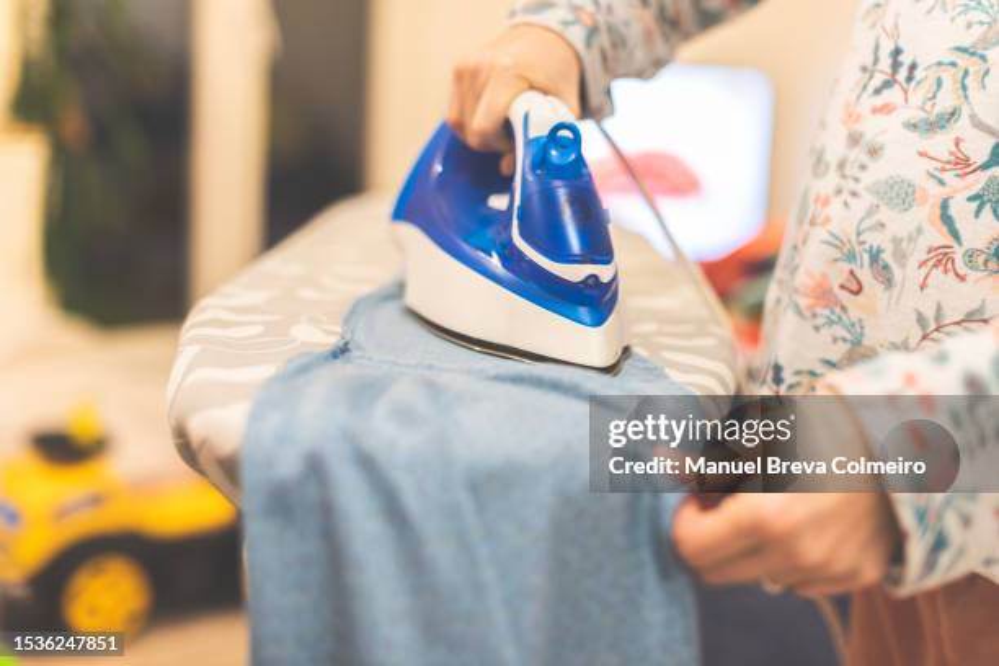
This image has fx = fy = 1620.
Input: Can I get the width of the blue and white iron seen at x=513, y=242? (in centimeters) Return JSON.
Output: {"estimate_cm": 12.6}
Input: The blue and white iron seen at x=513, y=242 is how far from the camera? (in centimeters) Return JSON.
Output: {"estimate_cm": 96.7}
